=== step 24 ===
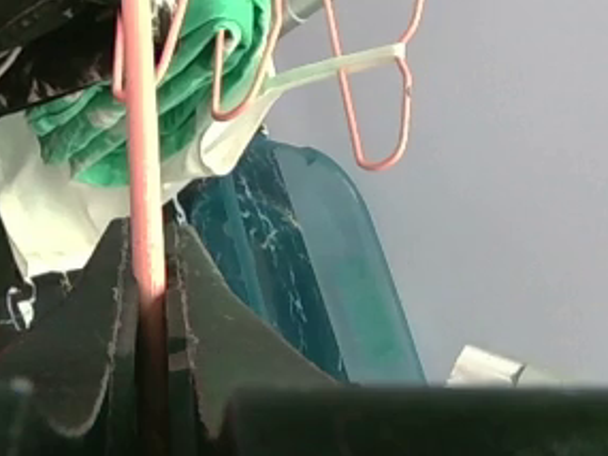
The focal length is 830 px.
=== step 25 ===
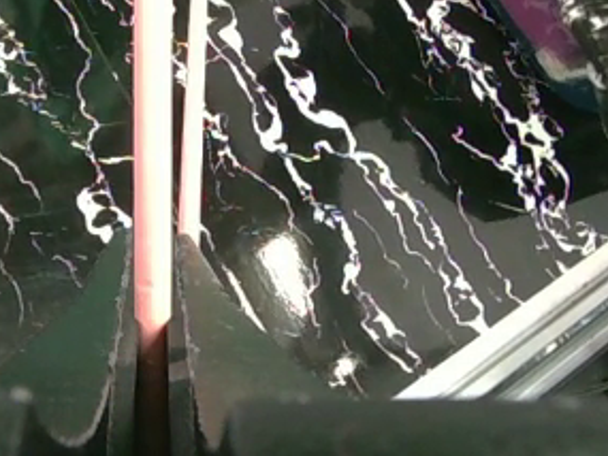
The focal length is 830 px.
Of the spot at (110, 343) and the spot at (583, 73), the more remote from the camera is the spot at (583, 73).
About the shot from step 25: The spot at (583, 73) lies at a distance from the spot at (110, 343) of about 58.6 centimeters.
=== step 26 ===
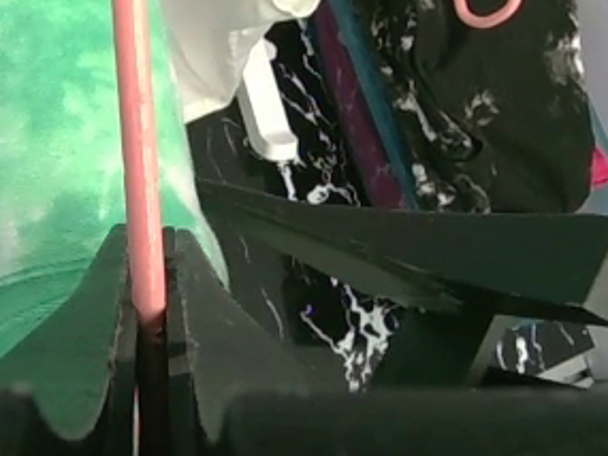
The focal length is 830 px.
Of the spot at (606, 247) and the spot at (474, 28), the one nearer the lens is the spot at (606, 247).
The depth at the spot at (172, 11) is 61.1 centimeters.
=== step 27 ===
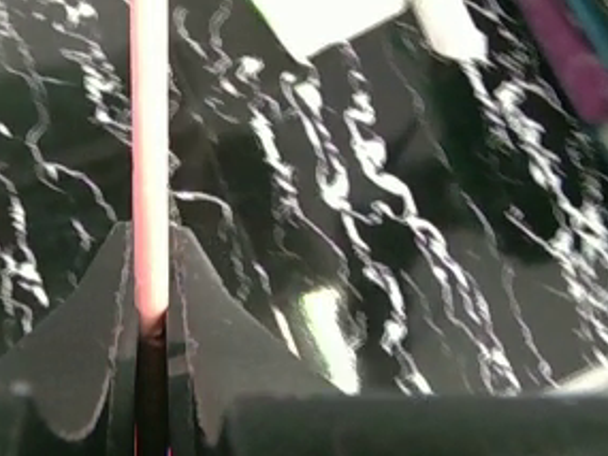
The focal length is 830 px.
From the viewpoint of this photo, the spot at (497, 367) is 61.2 centimeters away.
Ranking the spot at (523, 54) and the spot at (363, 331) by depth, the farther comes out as the spot at (523, 54).
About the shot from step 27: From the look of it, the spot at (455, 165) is 64.4 centimeters from the camera.
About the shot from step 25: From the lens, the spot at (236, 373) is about 8.9 centimeters away.
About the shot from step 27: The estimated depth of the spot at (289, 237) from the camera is 57.4 centimeters.
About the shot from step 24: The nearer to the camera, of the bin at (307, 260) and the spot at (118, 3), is the spot at (118, 3).
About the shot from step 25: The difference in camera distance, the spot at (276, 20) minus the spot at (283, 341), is 48.7 centimeters.
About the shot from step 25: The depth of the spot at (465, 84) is 63.3 centimeters.
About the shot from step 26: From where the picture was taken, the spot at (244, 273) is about 11.6 centimeters away.
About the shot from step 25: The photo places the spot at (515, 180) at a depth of 62.6 centimeters.
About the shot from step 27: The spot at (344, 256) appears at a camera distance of 58.7 centimeters.
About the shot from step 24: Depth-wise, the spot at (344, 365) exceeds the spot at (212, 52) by 50.0 centimeters.
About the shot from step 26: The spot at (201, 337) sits 9.2 centimeters from the camera.
